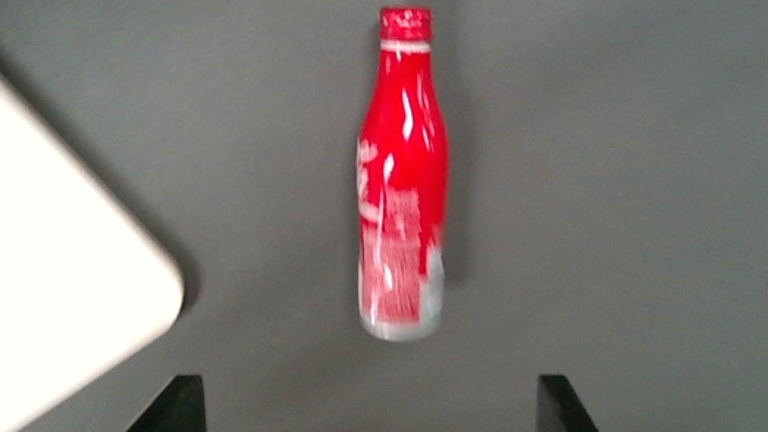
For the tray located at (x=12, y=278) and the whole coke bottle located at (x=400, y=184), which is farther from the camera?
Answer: The tray.
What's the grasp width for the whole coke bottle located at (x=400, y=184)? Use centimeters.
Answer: 5.3 cm.
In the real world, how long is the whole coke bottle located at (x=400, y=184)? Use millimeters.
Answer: 194 mm.
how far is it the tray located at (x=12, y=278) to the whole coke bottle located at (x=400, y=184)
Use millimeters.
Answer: 261 mm.
